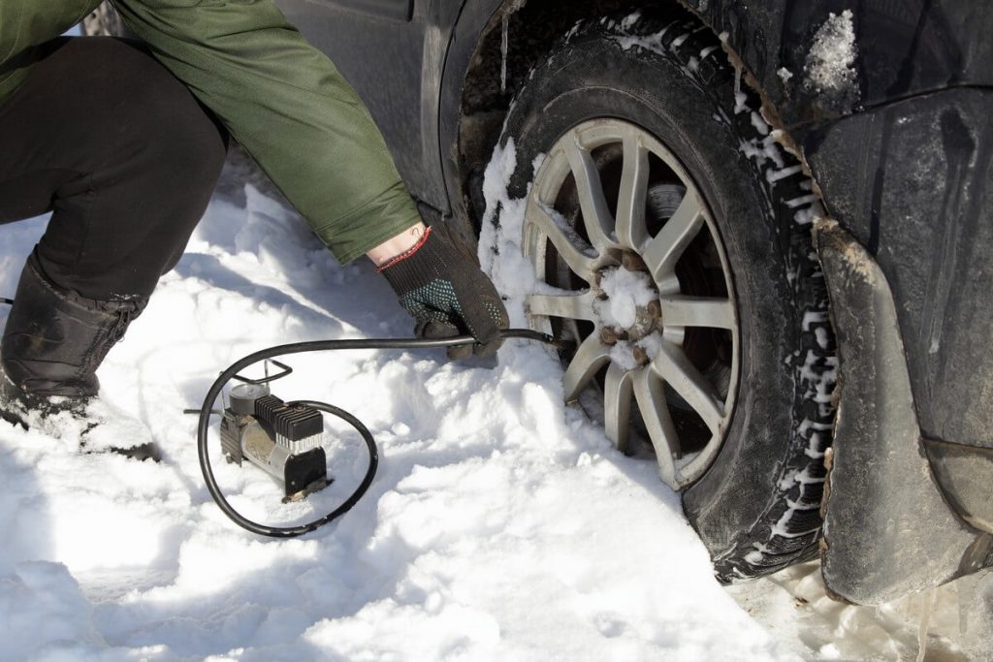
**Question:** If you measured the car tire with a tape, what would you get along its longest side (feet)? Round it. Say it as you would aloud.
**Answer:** two feet

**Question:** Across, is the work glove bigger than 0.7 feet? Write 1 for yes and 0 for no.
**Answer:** 0

